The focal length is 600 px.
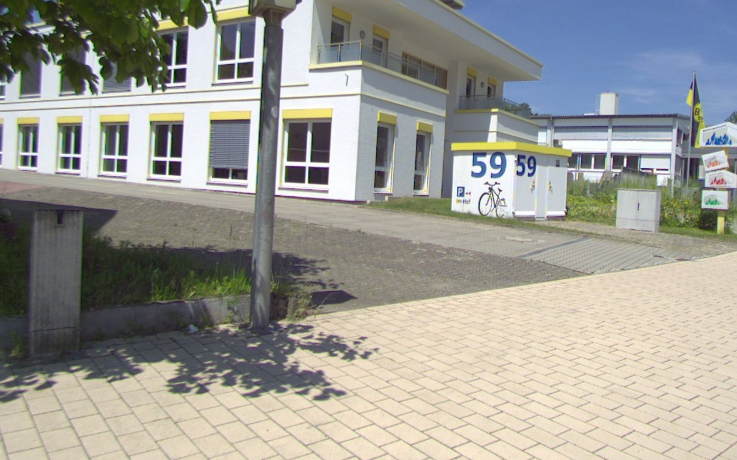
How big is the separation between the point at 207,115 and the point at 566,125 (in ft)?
122

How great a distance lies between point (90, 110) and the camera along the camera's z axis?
2718cm

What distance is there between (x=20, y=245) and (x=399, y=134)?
47.0 ft

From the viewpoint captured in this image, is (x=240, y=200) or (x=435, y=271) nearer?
(x=435, y=271)

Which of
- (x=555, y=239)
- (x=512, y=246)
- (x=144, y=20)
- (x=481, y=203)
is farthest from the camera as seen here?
(x=481, y=203)

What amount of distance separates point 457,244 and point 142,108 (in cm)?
1847

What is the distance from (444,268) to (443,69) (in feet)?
70.4

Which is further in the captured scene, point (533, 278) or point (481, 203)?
point (481, 203)

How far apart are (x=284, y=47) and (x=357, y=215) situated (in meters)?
10.0

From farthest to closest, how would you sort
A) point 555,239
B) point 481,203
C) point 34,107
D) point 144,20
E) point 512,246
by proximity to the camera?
point 34,107
point 481,203
point 555,239
point 512,246
point 144,20

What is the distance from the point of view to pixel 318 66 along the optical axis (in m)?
19.3

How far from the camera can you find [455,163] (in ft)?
57.6

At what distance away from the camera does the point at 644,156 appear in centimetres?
4748

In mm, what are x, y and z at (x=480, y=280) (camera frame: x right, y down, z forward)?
(1507, 647, 8002)

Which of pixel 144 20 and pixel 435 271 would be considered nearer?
pixel 144 20

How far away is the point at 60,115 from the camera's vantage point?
2870 centimetres

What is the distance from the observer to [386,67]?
19374 mm

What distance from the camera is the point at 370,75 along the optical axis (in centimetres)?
1877

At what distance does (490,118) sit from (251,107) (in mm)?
11530

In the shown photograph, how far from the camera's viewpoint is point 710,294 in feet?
25.3

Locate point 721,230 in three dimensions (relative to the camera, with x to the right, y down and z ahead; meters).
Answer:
(9.98, 0.02, 16.50)

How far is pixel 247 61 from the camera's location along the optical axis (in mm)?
21845

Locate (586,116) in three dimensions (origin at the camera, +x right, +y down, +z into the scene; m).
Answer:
(18.69, -9.33, 50.00)
